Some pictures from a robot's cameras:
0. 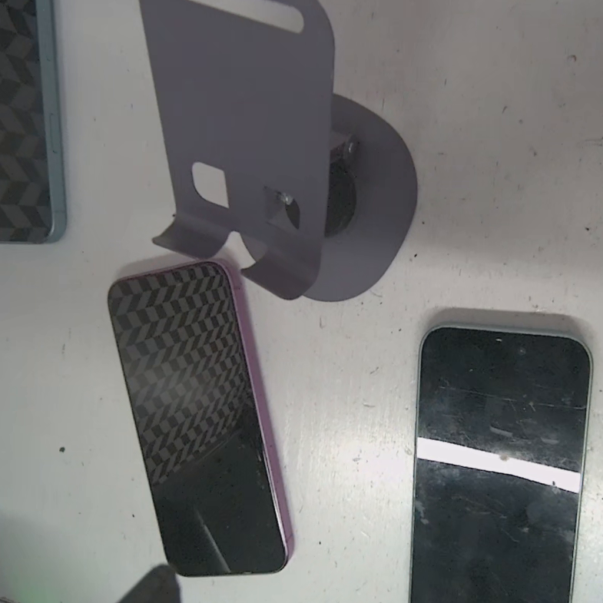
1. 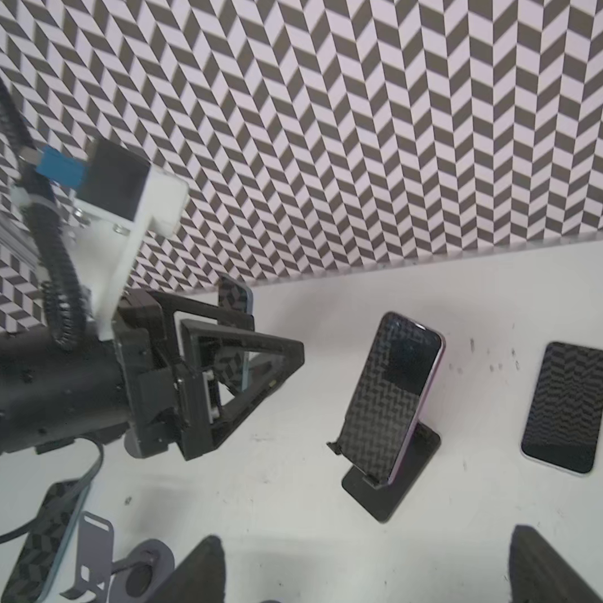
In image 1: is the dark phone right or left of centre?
Right

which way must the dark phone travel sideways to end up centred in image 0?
Right

